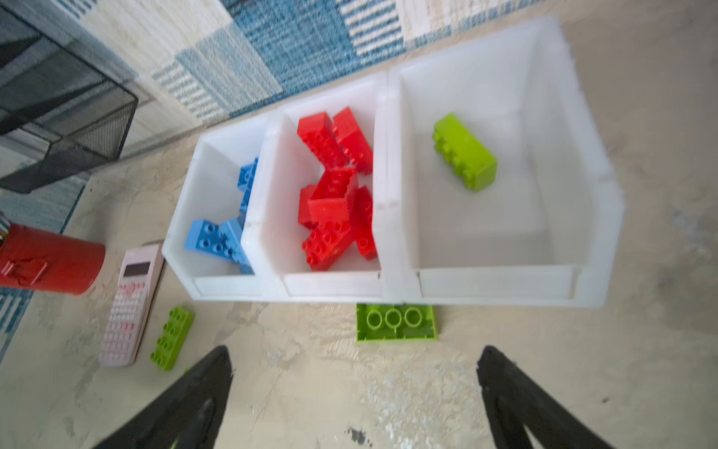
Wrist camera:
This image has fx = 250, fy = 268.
Query: answer left or right: which way must the red bin at (x=56, y=264) move to be horizontally centred in the image?
Result: Right
Query: Judging by depth from the camera, is the pink calculator farther or closer than the studs-up green lego at (x=472, y=161)?
Result: Farther
Query: Answer up or down. In the frame, which way is the red bin at (x=56, y=264) from the studs-up green lego at (x=472, y=161)?
Result: Down
Query: Looking at this image, is the red bin at (x=56, y=264) placed to the right or the left of the studs-up green lego at (x=472, y=161)?
Result: Left
Query: To reach the studs-up green lego at (x=472, y=161), which way would the pink calculator need to slide across the image, right or left?
Result: Right
Query: Say whether the pink calculator appears up or down from the studs-up green lego at (x=472, y=161) in the image.
Result: Down
Query: What is the depth of the red bin at (x=56, y=264) relative to the studs-up green lego at (x=472, y=161), as seen from the camera: closer or farther?
Result: Farther
